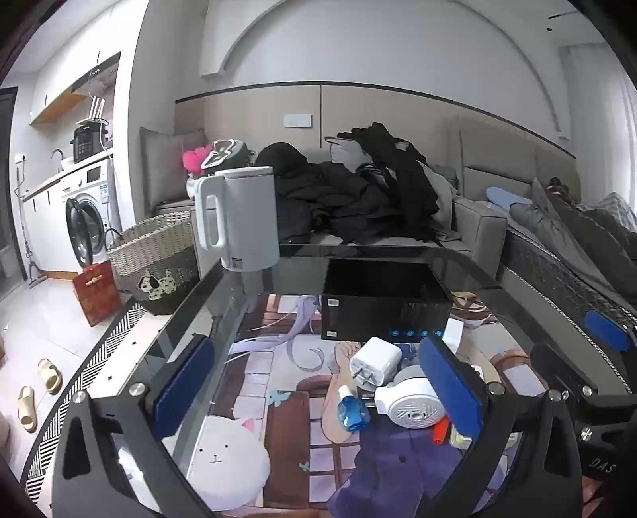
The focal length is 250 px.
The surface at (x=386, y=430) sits twenty centimetres from the camera.
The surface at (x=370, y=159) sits one hundred fifteen centimetres from the camera.
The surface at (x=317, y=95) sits one hundred thirty centimetres from the camera.
